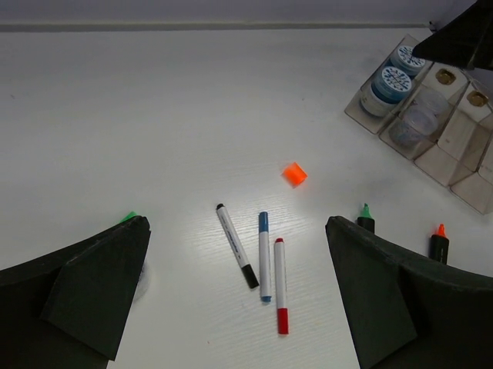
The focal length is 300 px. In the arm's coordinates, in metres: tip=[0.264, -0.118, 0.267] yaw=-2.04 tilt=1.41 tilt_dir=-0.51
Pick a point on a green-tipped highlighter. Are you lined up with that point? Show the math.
Green-tipped highlighter: at (365, 221)
Going straight down, the gripper lands at: (201, 303)
Offset right in the image ≈ 0.236 m
Offset up in the image ≈ 0.120 m
Image right, in the arm's axes = (cos(yaw), sin(yaw)) = (cos(-2.04), sin(-2.04)) = (-0.452, -0.892)
Image up, in the arm's axes = (-sin(yaw), cos(yaw)) = (0.892, -0.452)
Move = offset right * image right + offset up * image up = 0.236 * (-0.452, -0.892) + 0.120 * (0.892, -0.452) = (0.000, -0.265) m
Goal = tip + move = (0.264, -0.118) + (0.000, -0.265) = (0.264, -0.383) m
Distance to move = sqrt(0.000^2 + (-0.265)^2) = 0.265 m
Lined up (within 0.02 m)? 0.265 >= 0.02, so no
